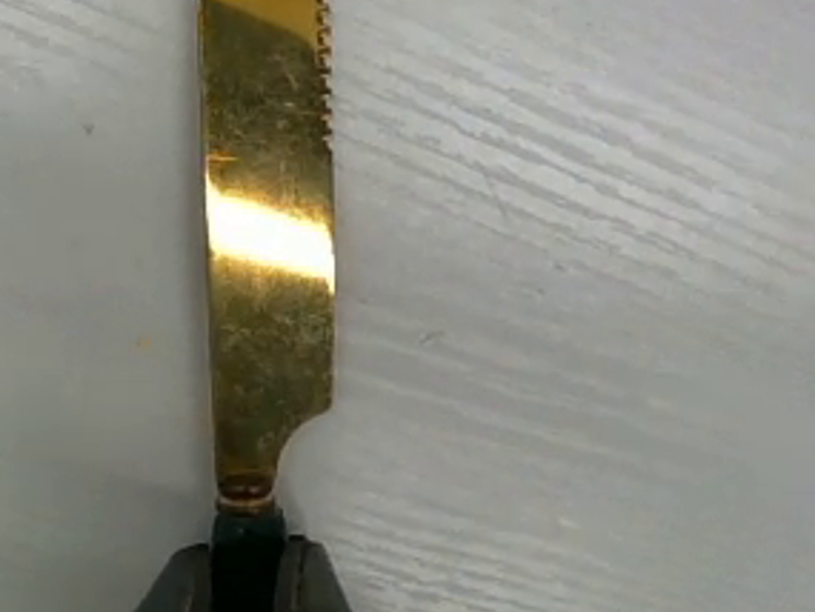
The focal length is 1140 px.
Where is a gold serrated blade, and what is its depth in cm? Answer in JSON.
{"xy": [267, 144], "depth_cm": 13.5}
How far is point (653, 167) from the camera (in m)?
0.145
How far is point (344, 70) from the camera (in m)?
0.136
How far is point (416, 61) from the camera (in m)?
0.137
